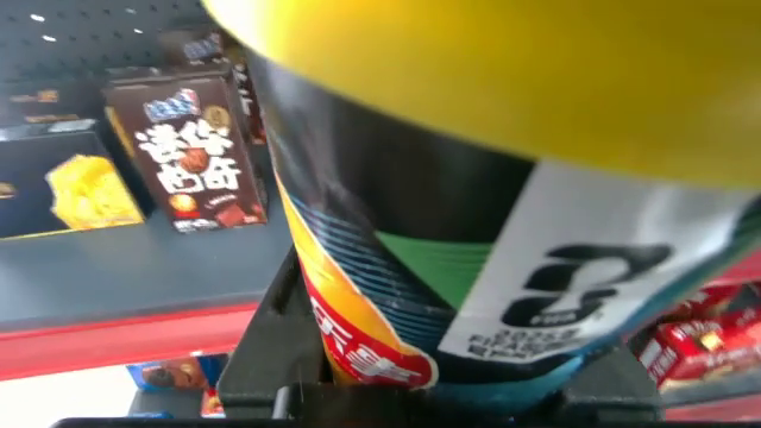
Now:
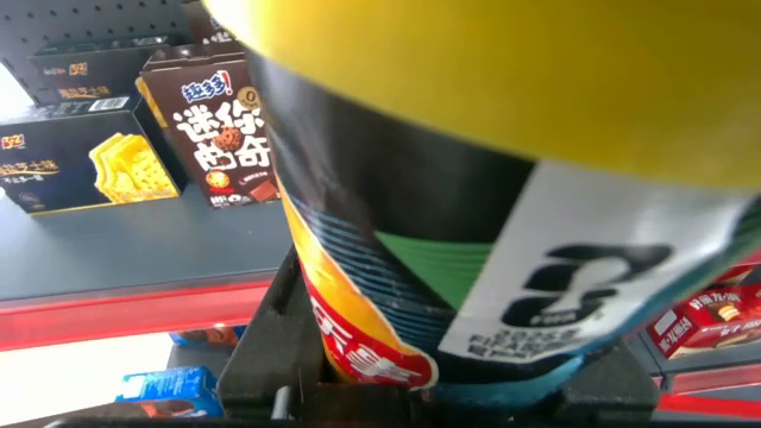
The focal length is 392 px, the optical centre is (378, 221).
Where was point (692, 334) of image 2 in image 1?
[678, 365]
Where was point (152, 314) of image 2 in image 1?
[103, 345]
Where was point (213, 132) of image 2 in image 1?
[178, 153]
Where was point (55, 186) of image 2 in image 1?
[8, 210]
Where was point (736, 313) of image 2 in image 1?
[719, 342]
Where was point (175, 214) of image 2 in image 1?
[139, 241]
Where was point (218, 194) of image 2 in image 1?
[183, 218]
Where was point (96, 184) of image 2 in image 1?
[54, 209]
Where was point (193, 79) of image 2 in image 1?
[157, 97]
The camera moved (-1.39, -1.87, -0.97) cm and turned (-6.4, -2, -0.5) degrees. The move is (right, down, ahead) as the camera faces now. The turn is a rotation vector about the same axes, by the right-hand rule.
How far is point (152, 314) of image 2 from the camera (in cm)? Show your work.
Same point in image 1: (103, 345)
Lens distortion: small
Corrected for the turn = (103, 345) rotated by (6.4, 2, 0.5) degrees = (129, 294)
Disparity in x = 129 − 152 = -23 px
Pixels from centre = 129 − 378 = -249 px
Depth = (focal length × move right − pixels from centre × move ahead) ÷ disparity = (392 × (-1.39) − (-249) × (-0.97)) ÷ (-23) = (-544.88 − 241.53) ÷ (-23) = -786.41 ÷ (-23) = 34.2 cm
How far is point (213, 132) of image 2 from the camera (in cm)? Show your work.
Same point in image 1: (178, 153)
Lens distortion: small
Corrected for the turn = (178, 153) rotated by (6.4, 2, 0.5) degrees = (191, 107)
Disparity in y = 107 − 132 = -25 px
Pixels from centre = 107 − 221 = -114 px
Depth = (focal length × move down − pixels from centre × move ahead) ÷ disparity = (392 × (-1.87) − (-114) × (-0.97)) ÷ (-25) = (-733.04 − 110.58) ÷ (-25) = -843.62 ÷ (-25) = 33.7 cm
